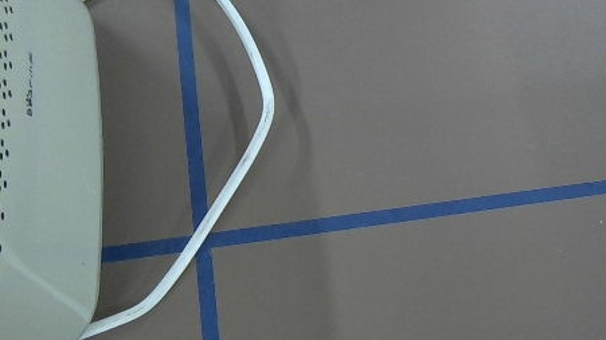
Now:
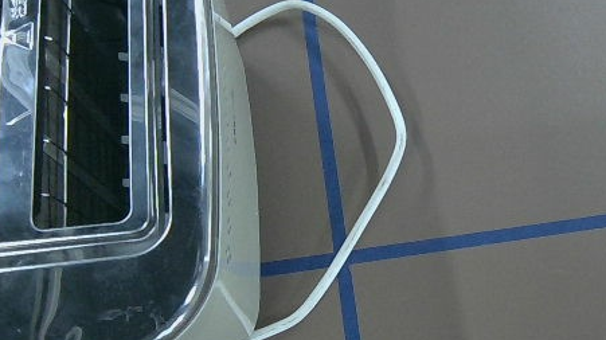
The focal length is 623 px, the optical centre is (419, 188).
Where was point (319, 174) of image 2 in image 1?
[180, 148]
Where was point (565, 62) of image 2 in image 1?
[464, 28]
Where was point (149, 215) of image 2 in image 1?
out of view
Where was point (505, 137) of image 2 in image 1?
[393, 110]
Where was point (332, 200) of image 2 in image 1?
[194, 178]
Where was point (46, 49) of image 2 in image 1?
out of view
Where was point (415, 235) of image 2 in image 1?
[286, 217]
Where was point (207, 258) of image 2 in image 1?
out of view
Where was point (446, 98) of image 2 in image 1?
[329, 66]
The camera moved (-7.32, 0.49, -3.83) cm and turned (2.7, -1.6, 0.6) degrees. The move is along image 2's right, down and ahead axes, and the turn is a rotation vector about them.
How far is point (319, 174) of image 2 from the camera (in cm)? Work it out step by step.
Same point in image 1: (180, 148)
Lens distortion: small
Without the rotation = (180, 148) rotated by (-2.7, 1.6, -0.6) degrees = (200, 180)
Parallax in x = 200 - 319 = -119 px
Pixels from centre = 200 - 419 = -219 px
Depth = (focal length * move right - pixels from centre * move ahead) / parallax = (623 * (-7.32) - (-219) * (-3.83)) / (-119) = (-4560.36 - 838.77) / (-119) = -5399.13 / (-119) = 45.4 cm
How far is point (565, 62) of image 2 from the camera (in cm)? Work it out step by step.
Same point in image 1: (464, 28)
Lens distortion: small
Without the rotation = (464, 28) rotated by (-2.7, 1.6, -0.6) degrees = (479, 58)
Parallax in x = 479 - 565 = -86 px
Pixels from centre = 479 - 419 = 60 px
Depth = (focal length * move right - pixels from centre * move ahead) / parallax = (623 * (-7.32) - 60 * (-3.83)) / (-86) = (-4560.36 - (-229.8)) / (-86) = -4330.56 / (-86) = 50.4 cm
